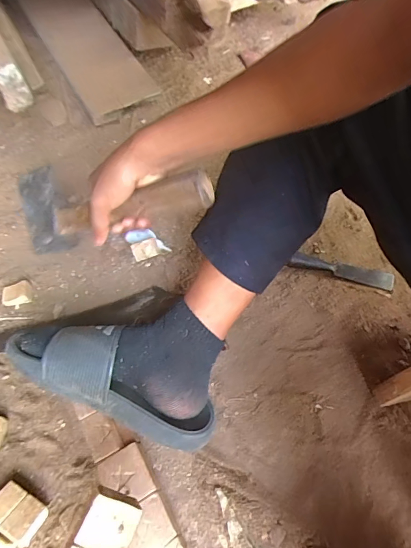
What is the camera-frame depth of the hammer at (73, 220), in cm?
41.1
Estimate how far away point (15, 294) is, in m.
0.56
